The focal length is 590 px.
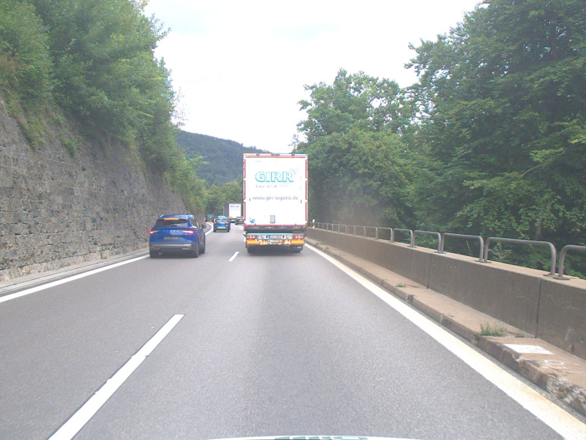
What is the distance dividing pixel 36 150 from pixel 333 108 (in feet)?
160

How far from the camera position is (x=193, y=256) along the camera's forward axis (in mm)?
21949

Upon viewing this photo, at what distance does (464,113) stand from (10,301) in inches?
863

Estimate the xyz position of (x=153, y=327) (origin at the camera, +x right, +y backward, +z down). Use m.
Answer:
(-1.95, -8.28, 1.43)

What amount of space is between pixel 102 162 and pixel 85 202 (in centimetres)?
418

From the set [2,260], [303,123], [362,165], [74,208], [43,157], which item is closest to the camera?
[2,260]

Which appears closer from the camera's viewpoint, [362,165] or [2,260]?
[2,260]

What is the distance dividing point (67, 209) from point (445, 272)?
40.5ft

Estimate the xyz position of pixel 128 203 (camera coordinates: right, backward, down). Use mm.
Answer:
(-7531, -26956, -727)

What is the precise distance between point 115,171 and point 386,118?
5180cm

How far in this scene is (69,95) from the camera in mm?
20168

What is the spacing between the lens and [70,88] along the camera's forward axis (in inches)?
853

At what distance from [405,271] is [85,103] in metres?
12.9

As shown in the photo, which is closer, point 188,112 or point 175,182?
point 188,112

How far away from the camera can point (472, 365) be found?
21.0 feet

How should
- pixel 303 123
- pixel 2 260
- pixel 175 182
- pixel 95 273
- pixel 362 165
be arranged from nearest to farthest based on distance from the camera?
1. pixel 2 260
2. pixel 95 273
3. pixel 175 182
4. pixel 362 165
5. pixel 303 123

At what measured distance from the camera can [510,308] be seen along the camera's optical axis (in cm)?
815

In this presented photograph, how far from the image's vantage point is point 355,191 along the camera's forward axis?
2108 inches

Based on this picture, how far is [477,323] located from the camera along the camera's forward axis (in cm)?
784

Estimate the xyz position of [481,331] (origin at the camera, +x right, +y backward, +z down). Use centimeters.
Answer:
(234, -735, 131)

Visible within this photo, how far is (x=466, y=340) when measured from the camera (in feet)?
24.7

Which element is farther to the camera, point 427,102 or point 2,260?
point 427,102

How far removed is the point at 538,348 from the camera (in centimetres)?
655
